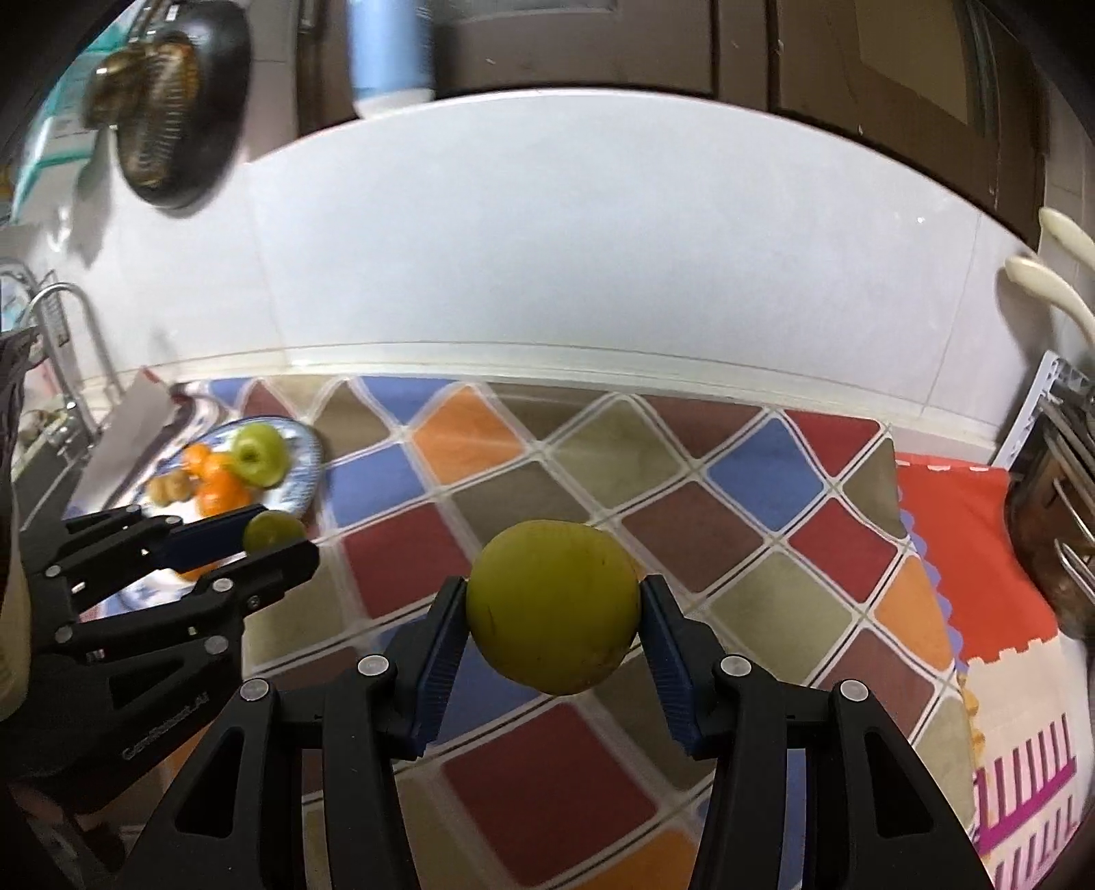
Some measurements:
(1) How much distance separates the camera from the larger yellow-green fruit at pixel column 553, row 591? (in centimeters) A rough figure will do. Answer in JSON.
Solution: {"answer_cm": 10}
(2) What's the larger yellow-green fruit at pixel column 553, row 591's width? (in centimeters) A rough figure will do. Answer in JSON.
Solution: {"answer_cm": 5}
